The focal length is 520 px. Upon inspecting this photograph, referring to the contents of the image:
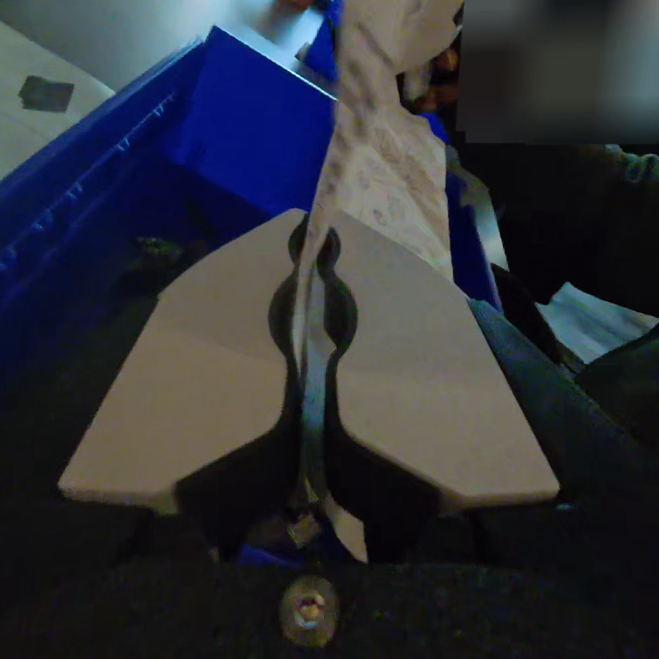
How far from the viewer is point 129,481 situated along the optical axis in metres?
0.067

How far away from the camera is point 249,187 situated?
0.391 meters

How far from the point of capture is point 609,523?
2.59 inches

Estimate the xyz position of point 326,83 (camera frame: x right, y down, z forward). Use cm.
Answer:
(-0.5, -35.8, 69.8)

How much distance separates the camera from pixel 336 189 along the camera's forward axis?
0.360 feet

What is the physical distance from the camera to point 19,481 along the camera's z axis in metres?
0.067

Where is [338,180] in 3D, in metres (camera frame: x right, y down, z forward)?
(0.002, -0.033, 0.107)

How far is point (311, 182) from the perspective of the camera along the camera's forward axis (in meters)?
0.387

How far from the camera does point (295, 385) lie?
81mm

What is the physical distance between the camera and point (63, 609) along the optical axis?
5.3cm

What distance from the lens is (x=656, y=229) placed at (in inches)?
18.97

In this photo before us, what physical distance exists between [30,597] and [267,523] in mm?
196

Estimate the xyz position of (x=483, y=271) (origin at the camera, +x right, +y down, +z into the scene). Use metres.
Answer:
(0.090, -0.039, 0.307)
